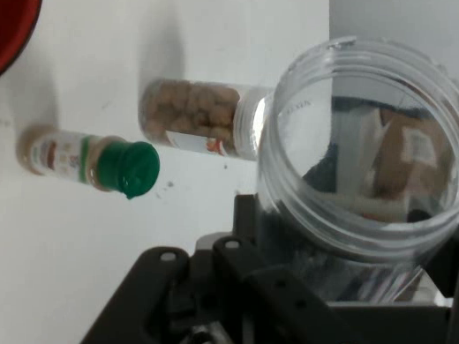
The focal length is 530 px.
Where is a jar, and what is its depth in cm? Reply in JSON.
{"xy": [210, 117], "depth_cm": 44.4}
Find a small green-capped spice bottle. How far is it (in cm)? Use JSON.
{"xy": [110, 163], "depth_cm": 33.6}
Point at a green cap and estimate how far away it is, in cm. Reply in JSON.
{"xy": [128, 166], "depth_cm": 33.3}
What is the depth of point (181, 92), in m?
0.465
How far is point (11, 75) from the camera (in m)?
0.368
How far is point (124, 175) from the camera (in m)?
0.332
